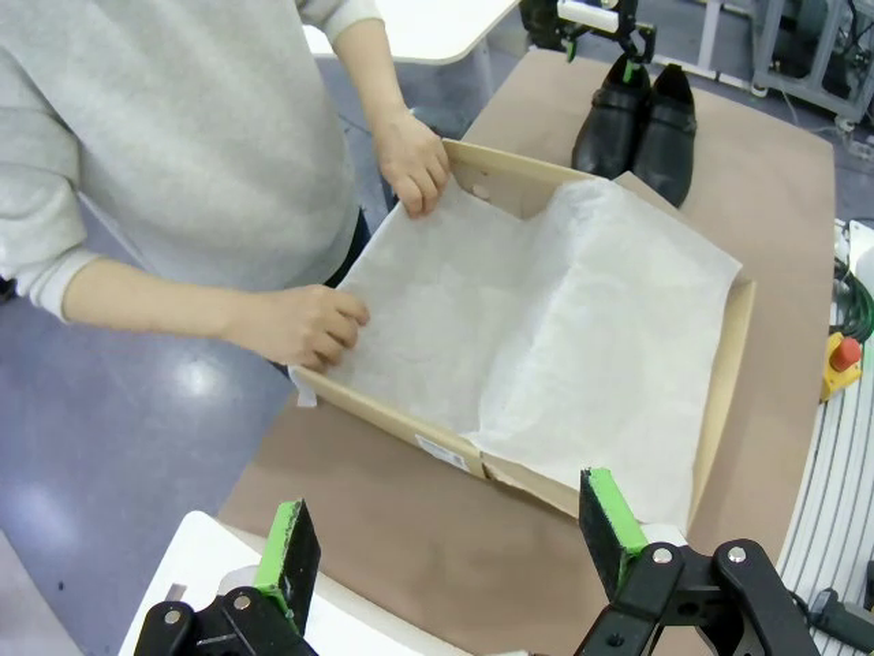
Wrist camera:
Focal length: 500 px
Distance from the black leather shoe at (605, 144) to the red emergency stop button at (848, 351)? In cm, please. 44.4
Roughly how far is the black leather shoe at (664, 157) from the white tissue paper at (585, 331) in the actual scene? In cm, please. 32.0
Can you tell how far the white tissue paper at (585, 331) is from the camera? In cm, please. 45.1
